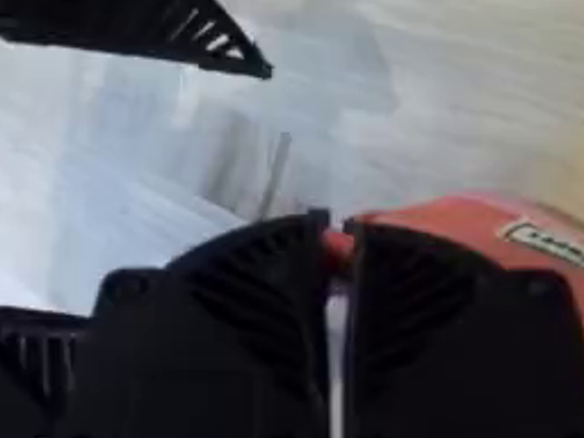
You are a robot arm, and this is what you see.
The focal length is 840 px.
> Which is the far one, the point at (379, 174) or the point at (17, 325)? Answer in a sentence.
The point at (379, 174) is further away.
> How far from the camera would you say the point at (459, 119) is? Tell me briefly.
Estimated at 339 mm.
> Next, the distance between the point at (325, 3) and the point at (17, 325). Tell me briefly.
Roughly 204 mm in a straight line.
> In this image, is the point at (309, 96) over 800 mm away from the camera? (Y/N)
N
